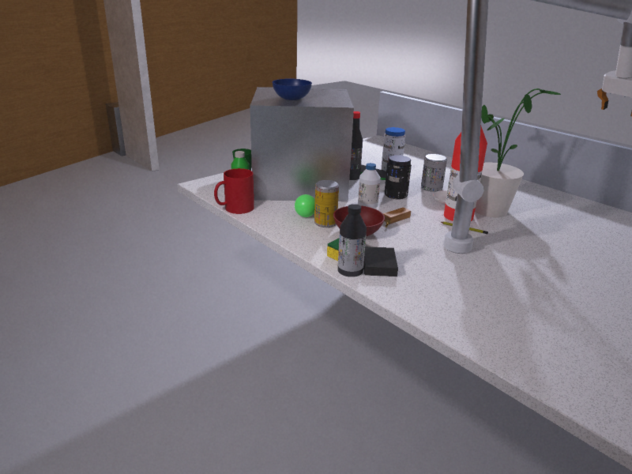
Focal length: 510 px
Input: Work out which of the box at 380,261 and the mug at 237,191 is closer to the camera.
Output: box
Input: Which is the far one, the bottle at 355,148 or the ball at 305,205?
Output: bottle
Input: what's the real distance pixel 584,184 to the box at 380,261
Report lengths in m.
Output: 0.90
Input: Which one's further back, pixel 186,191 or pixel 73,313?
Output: pixel 73,313
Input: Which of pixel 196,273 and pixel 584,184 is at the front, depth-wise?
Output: pixel 584,184
